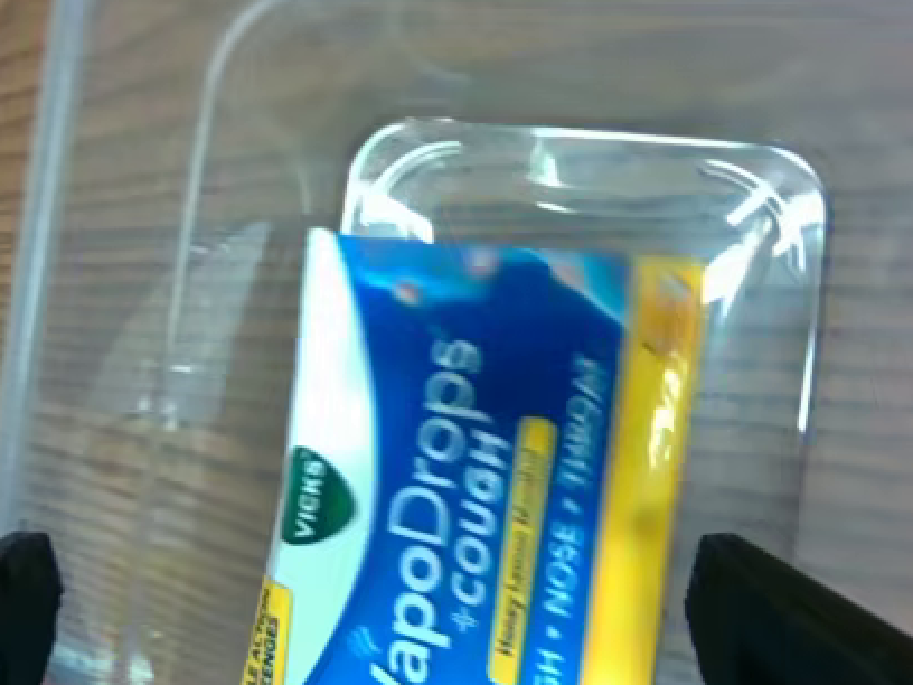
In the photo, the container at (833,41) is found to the right of the gripper.
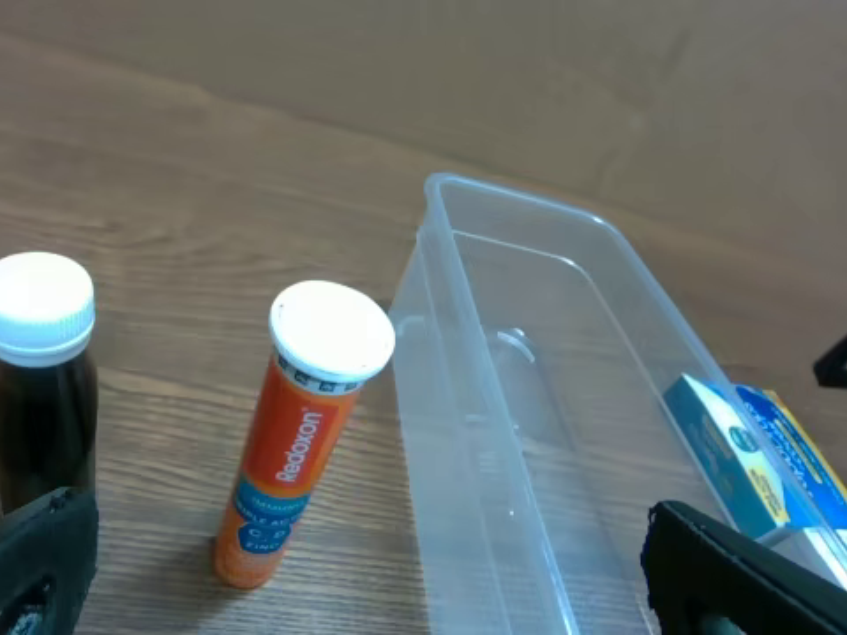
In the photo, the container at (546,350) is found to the right of the gripper.
